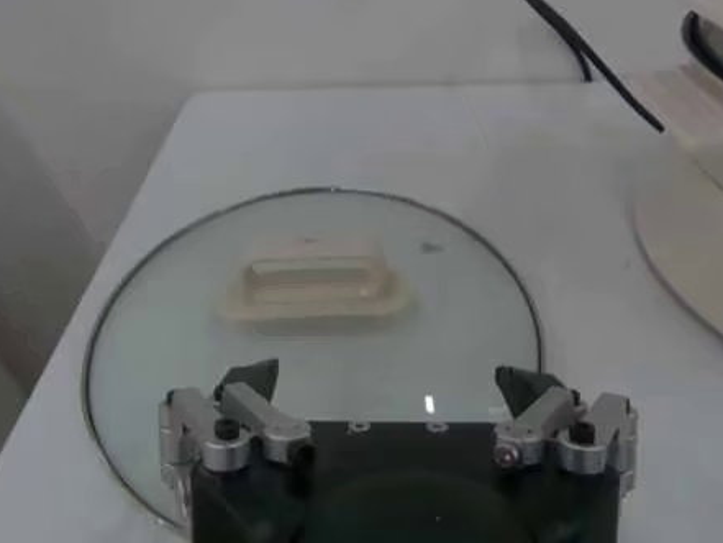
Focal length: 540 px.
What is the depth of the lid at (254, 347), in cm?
34.9
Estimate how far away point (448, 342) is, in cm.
34.1
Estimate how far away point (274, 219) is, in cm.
42.6
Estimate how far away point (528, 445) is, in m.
0.143
